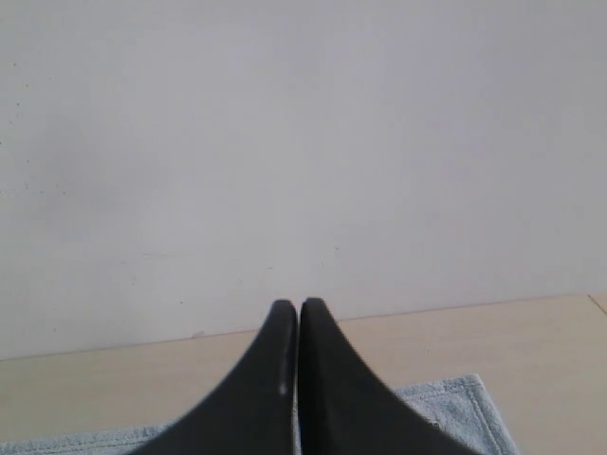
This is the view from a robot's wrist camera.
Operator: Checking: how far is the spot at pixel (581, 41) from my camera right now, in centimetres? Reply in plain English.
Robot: Relative to the camera, the spot at pixel (581, 41) sits at a depth of 55 cm.
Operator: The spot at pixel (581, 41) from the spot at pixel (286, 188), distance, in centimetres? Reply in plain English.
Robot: Taking depth into account, the spot at pixel (581, 41) and the spot at pixel (286, 188) are 39 cm apart.
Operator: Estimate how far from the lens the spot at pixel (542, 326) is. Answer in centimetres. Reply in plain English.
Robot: Relative to the camera, the spot at pixel (542, 326) sits at a depth of 64 cm.
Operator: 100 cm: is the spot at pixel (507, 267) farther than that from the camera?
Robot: no
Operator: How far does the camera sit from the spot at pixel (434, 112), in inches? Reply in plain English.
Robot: Relative to the camera, the spot at pixel (434, 112) sits at a depth of 23 in.
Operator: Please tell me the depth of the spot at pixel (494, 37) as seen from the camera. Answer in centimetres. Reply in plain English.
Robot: The depth of the spot at pixel (494, 37) is 55 cm.
